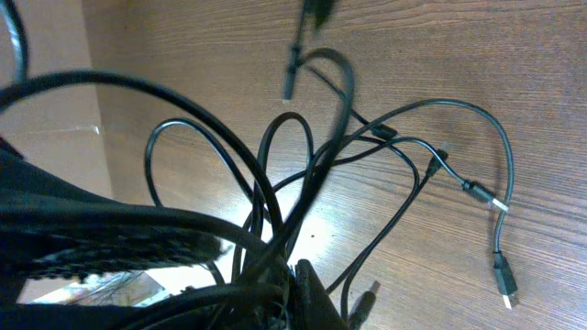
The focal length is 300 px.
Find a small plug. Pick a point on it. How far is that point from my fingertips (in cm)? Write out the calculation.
Where the fingertips would meet: at (290, 273), depth ~ 9.5 cm
Small plug: at (504, 275), depth ~ 25.8 cm
Forward = object depth - fingertip depth = 25.8 - 9.5 = 16.3 cm
Right of the fingertips ~ 18.8 cm
Down from the fingertips ~ 6.3 cm
Distance = sqrt(forward**2 + right**2 + down**2) = sqrt(16.3**2 + 18.8**2 + 6.3**2) = 25.7 cm
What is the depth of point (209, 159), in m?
0.507
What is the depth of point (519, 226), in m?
0.247
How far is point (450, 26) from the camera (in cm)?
24.9
